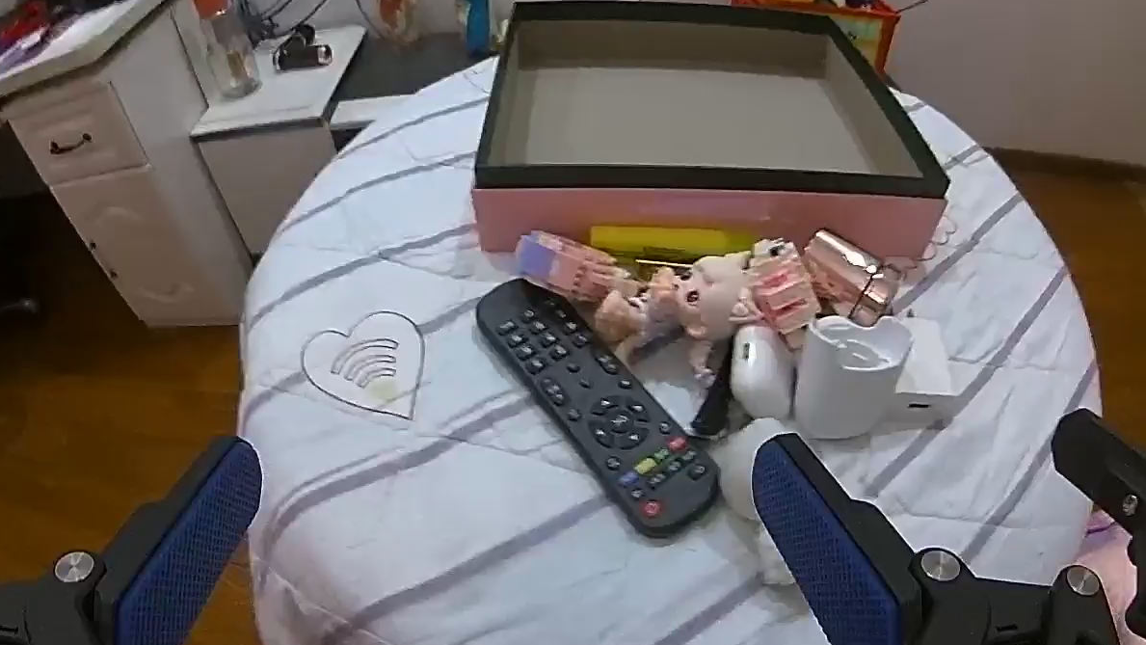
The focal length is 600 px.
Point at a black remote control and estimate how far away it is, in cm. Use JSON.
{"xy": [662, 484], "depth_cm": 23.1}
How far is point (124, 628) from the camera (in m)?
0.057
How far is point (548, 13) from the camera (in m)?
0.467
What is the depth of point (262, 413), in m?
0.285
